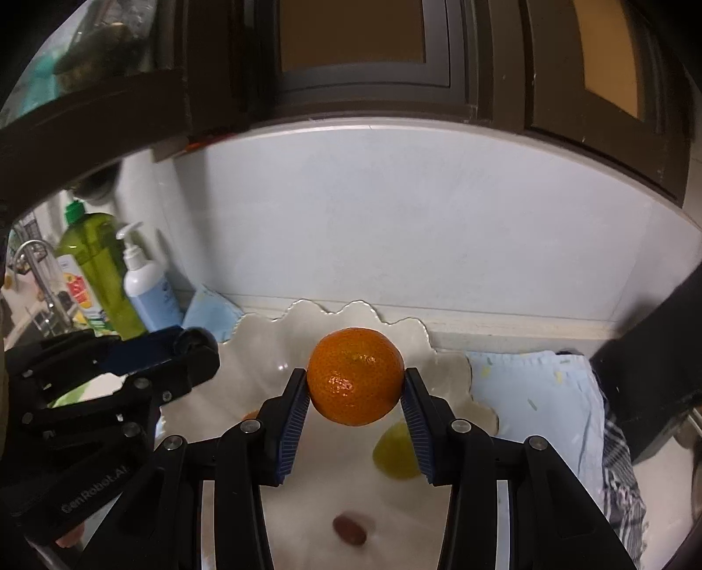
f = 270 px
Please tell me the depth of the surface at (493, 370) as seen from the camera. I'd estimate 11.0 inches.
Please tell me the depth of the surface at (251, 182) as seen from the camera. I'd estimate 9.1 inches.
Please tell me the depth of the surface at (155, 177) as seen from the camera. I'd estimate 9.2 inches.
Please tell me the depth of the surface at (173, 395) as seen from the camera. I'd estimate 3.8 inches.
